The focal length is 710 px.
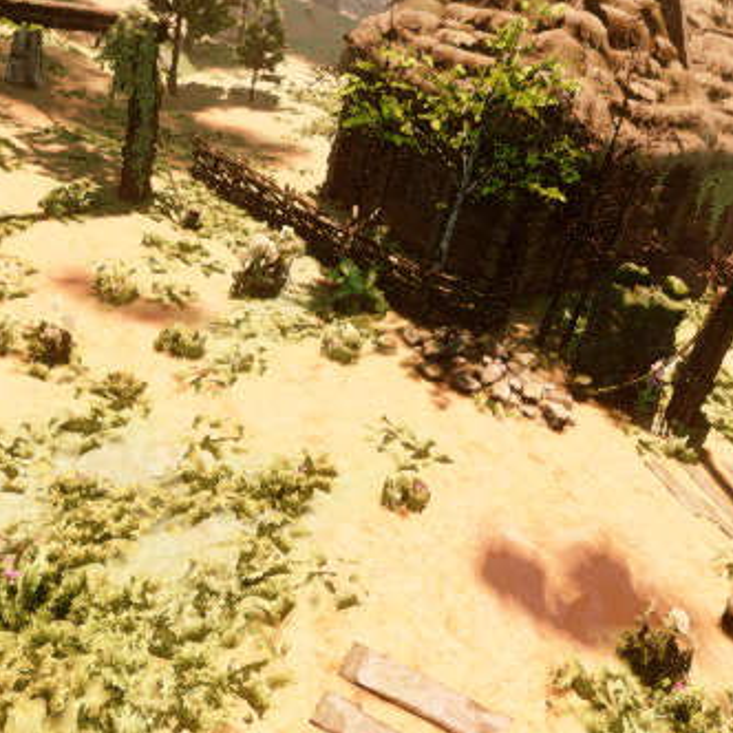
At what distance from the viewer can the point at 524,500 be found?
352 inches

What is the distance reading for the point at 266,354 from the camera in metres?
10.5

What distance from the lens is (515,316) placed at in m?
13.5

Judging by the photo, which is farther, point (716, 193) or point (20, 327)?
point (716, 193)

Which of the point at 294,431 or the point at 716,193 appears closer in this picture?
the point at 294,431

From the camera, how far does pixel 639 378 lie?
1086 centimetres

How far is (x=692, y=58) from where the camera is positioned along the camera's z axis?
17007mm

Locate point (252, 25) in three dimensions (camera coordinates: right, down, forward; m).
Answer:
(-3.93, -11.83, 23.47)

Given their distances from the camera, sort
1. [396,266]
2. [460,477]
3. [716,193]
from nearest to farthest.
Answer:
1. [460,477]
2. [396,266]
3. [716,193]

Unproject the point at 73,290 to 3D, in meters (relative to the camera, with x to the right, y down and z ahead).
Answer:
(-4.26, -1.22, 11.07)

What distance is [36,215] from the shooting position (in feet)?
41.8

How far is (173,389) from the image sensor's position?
30.8 feet

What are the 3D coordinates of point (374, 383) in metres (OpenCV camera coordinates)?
(0.16, 0.18, 10.42)

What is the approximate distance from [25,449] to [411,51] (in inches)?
320

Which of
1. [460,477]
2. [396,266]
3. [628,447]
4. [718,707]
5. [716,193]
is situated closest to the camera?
[718,707]

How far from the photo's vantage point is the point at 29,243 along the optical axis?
469 inches

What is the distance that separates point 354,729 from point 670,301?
310 inches

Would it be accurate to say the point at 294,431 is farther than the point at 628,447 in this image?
No

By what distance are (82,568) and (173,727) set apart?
151 cm

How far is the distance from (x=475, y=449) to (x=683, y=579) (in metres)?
2.89

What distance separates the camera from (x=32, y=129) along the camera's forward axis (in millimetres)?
16190

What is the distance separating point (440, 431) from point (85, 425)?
4.27 m

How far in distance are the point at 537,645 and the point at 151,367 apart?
576 centimetres
